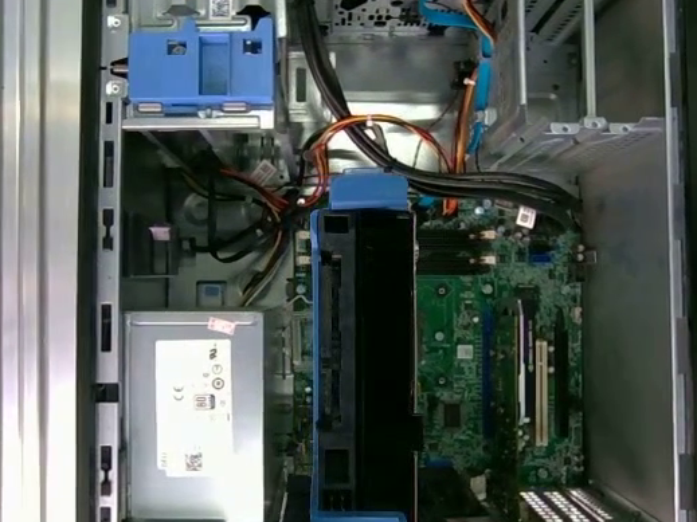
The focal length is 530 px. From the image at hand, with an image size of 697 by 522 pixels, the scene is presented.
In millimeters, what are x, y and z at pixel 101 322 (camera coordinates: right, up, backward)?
(-137, -34, -287)

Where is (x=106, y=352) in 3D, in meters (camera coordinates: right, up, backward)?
(-0.134, -0.051, -0.287)

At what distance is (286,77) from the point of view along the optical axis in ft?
1.213

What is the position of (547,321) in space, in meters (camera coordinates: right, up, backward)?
(0.167, -0.051, -0.449)

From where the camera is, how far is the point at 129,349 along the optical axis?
296 mm

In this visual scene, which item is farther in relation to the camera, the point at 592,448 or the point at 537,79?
the point at 537,79

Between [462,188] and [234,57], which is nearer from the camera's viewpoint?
[234,57]

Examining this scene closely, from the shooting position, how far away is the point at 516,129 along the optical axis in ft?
1.137

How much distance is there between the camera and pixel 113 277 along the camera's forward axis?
29.0 centimetres

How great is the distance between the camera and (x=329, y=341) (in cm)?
12.3

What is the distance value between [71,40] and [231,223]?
21.8cm

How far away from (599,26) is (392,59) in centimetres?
16.6

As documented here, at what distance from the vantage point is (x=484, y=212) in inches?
17.81

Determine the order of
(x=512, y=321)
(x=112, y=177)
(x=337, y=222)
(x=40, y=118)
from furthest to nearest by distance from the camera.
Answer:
(x=40, y=118) → (x=512, y=321) → (x=112, y=177) → (x=337, y=222)

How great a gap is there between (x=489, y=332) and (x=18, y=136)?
1.440 feet

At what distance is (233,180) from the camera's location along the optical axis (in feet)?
1.427

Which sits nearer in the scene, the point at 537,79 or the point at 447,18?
the point at 447,18

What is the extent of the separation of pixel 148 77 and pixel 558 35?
33.5 centimetres

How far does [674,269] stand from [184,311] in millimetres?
280

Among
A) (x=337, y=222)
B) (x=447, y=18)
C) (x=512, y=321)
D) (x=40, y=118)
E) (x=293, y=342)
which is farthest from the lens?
(x=40, y=118)

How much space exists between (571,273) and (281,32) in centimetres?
30.8

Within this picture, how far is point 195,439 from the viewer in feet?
0.969

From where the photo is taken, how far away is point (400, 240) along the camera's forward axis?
0.126 metres
